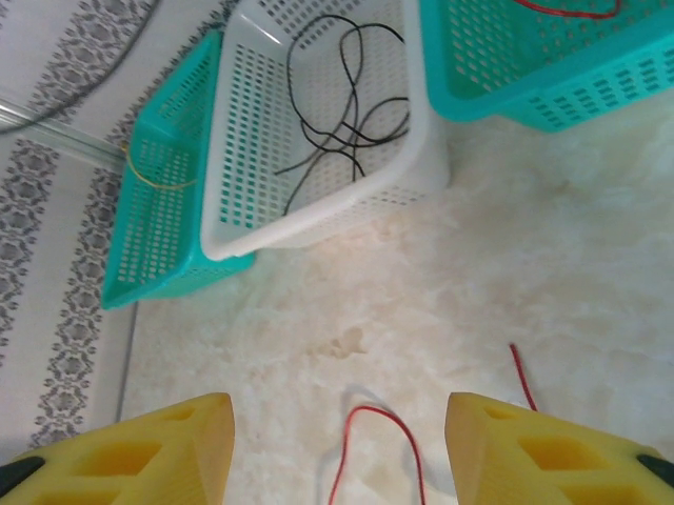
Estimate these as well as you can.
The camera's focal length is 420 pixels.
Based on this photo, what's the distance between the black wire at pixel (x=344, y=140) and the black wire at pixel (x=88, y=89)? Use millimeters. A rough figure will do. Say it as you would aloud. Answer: Five hundred thirty-six millimetres
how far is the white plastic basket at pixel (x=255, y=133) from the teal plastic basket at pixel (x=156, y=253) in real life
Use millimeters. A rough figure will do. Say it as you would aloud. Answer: Two hundred eighty-three millimetres
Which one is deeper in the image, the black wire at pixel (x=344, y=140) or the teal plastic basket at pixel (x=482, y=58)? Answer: The black wire
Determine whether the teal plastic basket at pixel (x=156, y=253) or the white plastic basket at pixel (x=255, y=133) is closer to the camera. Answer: The white plastic basket
